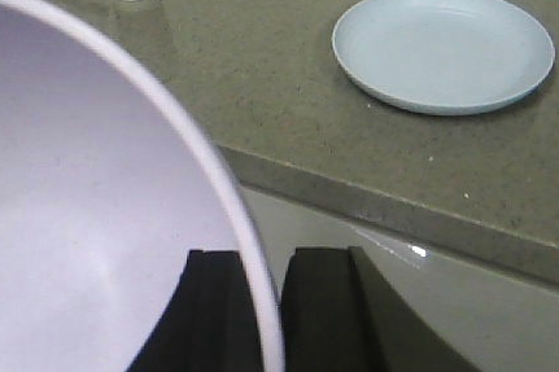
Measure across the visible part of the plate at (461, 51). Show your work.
Real span ≈ 22.2 cm
Edge pixels: (333, 51), (554, 51)
Span in pixels = 554 - 333 = 221 px
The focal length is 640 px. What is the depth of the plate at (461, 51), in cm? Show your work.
Distance = focal length * real span / span in pixels = 640 * 22.2 / 221 = 64.3 cm
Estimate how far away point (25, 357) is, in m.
0.160
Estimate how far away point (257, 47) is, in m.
0.733
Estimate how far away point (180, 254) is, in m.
0.148
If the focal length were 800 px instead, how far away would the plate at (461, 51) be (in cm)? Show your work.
Distance = focal length * real span / span in pixels = 800 * 22.2 / 221 = 80.4 cm
